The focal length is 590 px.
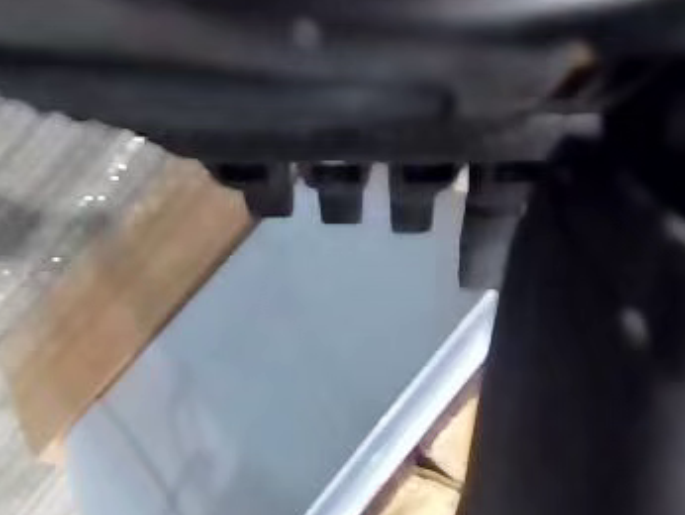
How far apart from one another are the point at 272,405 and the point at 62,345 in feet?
1.100

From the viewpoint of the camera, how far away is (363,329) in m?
0.487

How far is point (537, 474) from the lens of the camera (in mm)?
51

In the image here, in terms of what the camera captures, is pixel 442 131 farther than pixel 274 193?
No

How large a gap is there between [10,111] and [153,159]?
0.510ft

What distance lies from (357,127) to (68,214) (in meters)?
0.794

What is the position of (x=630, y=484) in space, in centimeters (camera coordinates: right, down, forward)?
(2.1, 1.7, 4.2)

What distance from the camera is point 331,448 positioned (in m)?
0.454

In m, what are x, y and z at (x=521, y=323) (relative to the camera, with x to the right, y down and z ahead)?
(0.017, 0.006, 0.055)

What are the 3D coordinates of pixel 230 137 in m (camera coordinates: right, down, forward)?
(-0.013, -0.014, 0.070)

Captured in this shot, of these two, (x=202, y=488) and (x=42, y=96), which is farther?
(x=202, y=488)

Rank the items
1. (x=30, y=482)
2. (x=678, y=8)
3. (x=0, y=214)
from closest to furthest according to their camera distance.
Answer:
1. (x=678, y=8)
2. (x=0, y=214)
3. (x=30, y=482)

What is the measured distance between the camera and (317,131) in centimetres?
6.7

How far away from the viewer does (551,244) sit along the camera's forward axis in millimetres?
52

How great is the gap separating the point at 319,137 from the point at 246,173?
4.6 centimetres

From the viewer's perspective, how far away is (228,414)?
0.531 m

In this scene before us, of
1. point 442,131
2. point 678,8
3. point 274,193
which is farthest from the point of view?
point 274,193

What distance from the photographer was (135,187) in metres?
0.758

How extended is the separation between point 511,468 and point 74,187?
797mm

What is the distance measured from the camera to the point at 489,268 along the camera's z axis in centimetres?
12.3

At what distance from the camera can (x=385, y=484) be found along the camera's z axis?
1.401 ft
